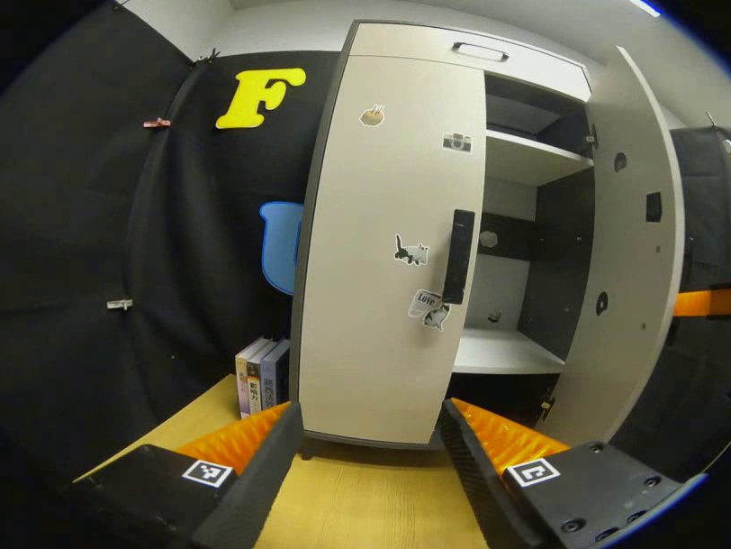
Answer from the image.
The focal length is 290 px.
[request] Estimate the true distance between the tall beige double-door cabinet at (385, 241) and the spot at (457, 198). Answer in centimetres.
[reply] 13.1
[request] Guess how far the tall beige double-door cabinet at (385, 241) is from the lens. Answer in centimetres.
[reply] 42.2
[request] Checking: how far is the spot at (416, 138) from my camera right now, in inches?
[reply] 15.7
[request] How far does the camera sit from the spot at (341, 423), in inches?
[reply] 18.6
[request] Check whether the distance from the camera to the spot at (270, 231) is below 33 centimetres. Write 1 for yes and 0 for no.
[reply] 0
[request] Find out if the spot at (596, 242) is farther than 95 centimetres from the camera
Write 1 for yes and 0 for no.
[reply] 0
